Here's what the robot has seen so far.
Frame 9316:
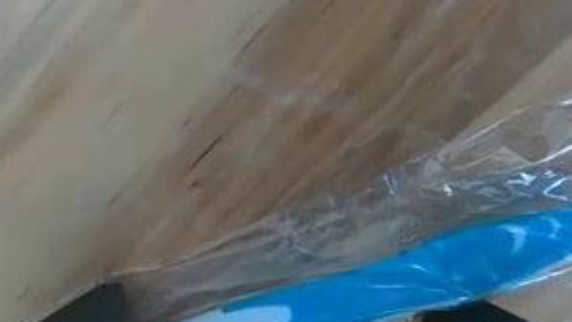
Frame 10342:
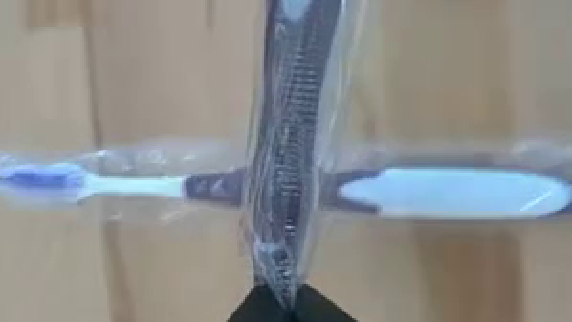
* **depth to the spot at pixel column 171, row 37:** 20.2 centimeters
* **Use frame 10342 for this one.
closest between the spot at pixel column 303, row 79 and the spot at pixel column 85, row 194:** the spot at pixel column 303, row 79
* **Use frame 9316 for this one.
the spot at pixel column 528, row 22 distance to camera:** 9.2 centimeters
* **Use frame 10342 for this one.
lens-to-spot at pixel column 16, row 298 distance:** 21.5 centimeters
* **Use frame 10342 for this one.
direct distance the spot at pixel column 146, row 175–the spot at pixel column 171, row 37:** 4.6 centimeters
